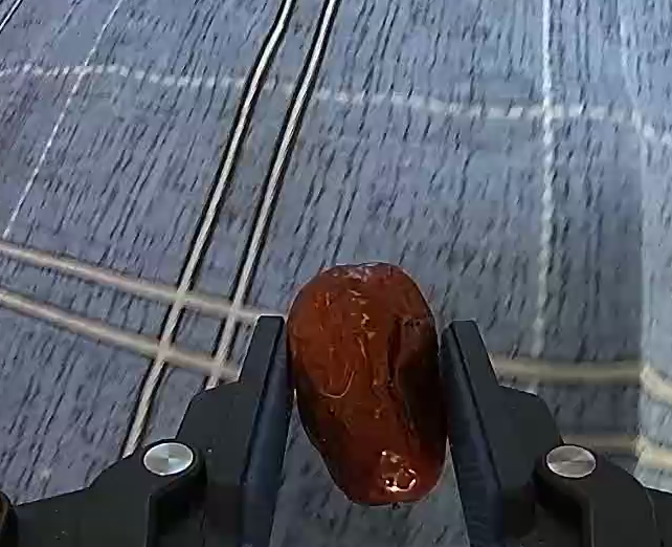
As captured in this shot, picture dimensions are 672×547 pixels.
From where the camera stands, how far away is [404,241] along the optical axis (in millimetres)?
156

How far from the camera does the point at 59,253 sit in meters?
0.176

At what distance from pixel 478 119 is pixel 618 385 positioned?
81 millimetres

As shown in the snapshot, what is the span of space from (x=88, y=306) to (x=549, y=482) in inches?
5.17

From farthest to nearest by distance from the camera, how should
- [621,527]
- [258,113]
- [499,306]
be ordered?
1. [258,113]
2. [499,306]
3. [621,527]

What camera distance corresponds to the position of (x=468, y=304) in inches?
5.73

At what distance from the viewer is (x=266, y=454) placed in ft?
0.292

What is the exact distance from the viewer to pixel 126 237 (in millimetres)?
174

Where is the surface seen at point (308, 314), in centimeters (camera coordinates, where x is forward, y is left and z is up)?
(11.3, 0.5, -0.7)

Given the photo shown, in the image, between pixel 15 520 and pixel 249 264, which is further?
pixel 249 264

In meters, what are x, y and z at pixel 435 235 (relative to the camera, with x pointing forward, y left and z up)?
(0.155, -0.024, 0.009)

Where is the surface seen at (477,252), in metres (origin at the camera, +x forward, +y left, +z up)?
(0.151, -0.034, 0.005)

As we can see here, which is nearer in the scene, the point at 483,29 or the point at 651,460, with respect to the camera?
the point at 651,460

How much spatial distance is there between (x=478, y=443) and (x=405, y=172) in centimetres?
9.5

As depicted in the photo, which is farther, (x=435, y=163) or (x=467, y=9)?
(x=467, y=9)

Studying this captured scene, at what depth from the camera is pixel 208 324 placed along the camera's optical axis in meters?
0.157

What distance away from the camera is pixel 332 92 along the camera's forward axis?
0.183 meters

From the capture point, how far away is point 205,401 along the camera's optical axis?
0.095m

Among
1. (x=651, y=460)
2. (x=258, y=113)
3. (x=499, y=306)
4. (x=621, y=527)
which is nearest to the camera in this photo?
(x=621, y=527)

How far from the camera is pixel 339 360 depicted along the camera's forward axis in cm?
10.6

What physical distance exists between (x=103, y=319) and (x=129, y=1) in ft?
0.436

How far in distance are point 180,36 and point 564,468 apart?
190 mm
